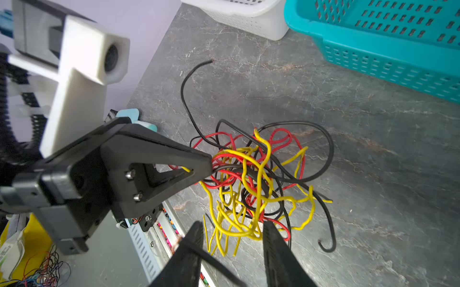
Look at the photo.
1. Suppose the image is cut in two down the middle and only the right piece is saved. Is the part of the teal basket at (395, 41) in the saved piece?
yes
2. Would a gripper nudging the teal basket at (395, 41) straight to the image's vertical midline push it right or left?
left
